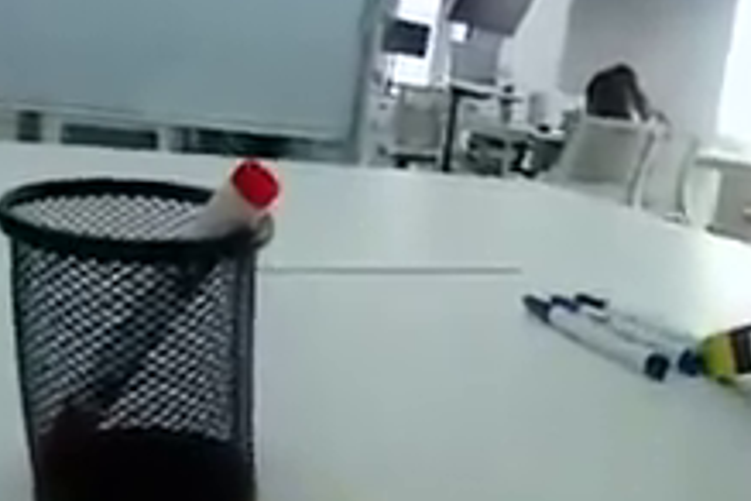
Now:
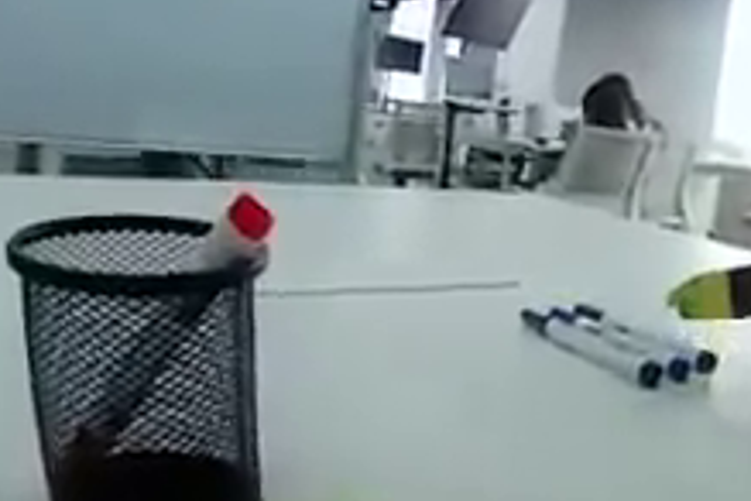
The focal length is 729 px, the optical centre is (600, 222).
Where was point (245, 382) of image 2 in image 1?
[241, 358]
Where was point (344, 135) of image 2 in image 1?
[348, 115]
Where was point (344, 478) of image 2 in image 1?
[342, 474]
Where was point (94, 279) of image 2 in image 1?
[87, 243]
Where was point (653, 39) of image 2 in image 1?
[659, 32]
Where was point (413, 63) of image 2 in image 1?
[418, 47]
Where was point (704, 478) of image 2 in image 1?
[711, 475]
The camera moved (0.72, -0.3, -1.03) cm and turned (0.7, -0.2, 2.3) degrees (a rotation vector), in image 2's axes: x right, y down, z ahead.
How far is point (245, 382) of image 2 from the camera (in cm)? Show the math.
Same point in image 1: (241, 358)
Lens distortion: too large to triangulate
Depth ≈ 20.3 cm
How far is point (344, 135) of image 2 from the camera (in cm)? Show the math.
Same point in image 1: (348, 115)
Lens distortion: too large to triangulate
Depth ≈ 141.8 cm
